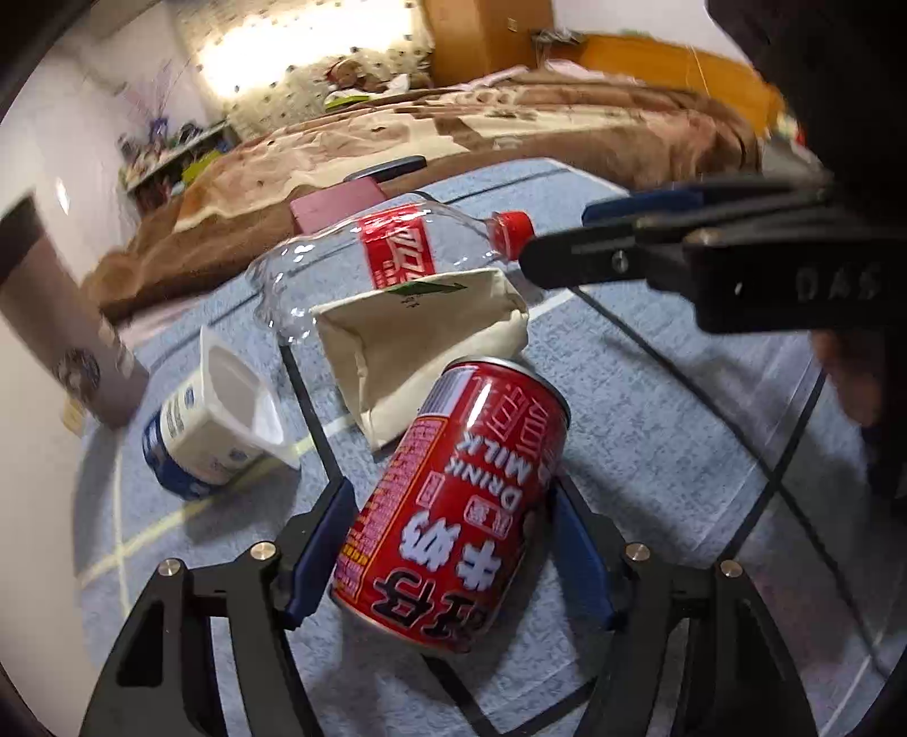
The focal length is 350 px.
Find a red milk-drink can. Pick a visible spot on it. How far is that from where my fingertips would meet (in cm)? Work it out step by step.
Where the fingertips would meet: at (448, 482), depth: about 13.1 cm
Red milk-drink can: at (454, 511), depth: about 8.7 cm
Forward = object depth - fingertip depth = 8.7 - 13.1 = -4.4 cm
Right of the fingertips: about 0.2 cm
Down from the fingertips: about -0.4 cm
Distance = sqrt(forward^2 + right^2 + down^2) = sqrt((-4.4)^2 + 0.2^2 + (-0.4)^2) = 4.4 cm
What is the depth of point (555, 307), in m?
0.188
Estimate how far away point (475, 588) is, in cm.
8.2
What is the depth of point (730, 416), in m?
0.133
